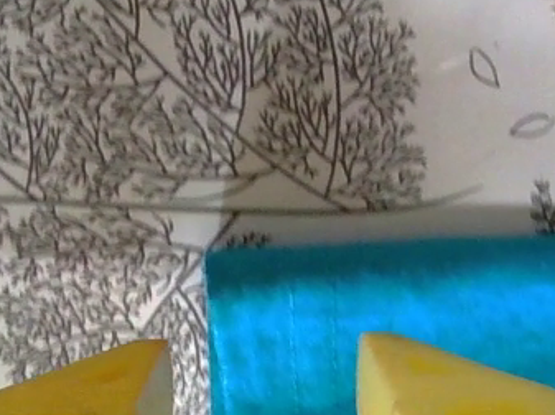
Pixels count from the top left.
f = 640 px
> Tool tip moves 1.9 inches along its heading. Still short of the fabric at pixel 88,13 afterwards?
no
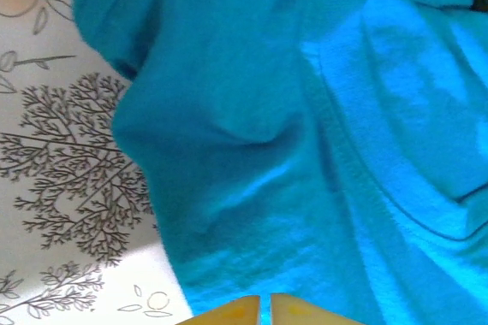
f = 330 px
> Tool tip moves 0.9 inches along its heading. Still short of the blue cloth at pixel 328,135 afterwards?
yes
